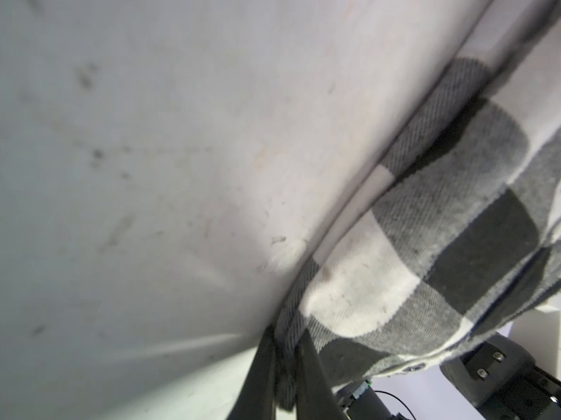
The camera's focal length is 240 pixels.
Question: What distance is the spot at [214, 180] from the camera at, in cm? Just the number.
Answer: 4.6

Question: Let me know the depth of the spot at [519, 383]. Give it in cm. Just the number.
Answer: 20.9

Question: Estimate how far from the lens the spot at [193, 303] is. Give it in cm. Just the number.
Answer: 6.2

